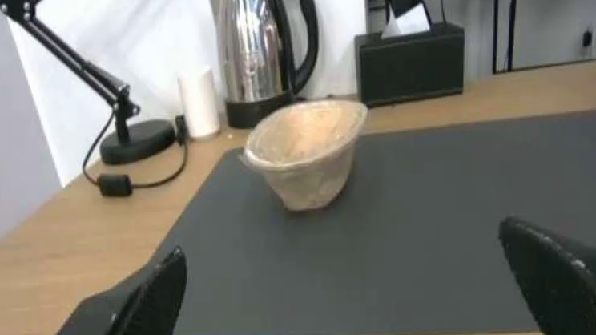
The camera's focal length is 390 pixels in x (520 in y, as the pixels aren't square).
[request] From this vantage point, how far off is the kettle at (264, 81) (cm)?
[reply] I'd say 76.1 centimeters.
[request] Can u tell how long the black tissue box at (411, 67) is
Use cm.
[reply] Roughly 20.7 centimeters at its longest.
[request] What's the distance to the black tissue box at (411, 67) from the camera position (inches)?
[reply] Estimated at 29.8 inches.
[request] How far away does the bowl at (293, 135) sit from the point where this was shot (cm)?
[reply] It's about 56.0 centimeters away.
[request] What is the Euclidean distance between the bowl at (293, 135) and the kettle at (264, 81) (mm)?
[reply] Approximately 237 millimeters.
